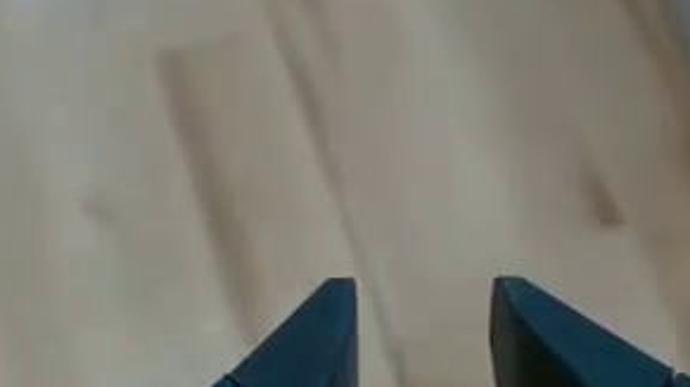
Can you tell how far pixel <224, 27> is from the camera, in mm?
279 mm
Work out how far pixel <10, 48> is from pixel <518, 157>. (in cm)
18.4 cm
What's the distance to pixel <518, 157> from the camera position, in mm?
260 mm
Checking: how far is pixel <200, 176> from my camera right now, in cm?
26.4 cm
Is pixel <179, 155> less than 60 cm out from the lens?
yep
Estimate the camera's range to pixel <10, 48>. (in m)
0.281 m
